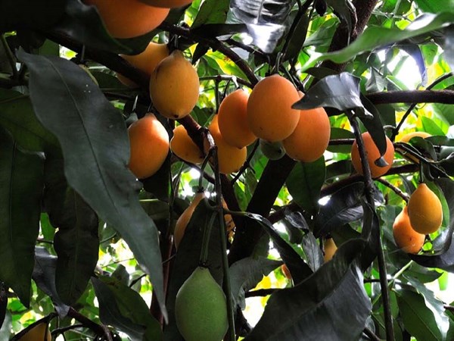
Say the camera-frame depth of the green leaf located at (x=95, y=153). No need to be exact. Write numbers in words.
Fifty-seven centimetres
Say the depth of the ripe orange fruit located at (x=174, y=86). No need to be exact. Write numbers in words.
Seventy-eight centimetres
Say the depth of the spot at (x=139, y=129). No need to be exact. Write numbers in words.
Eighty centimetres
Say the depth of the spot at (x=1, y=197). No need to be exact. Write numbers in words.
Seventy-four centimetres
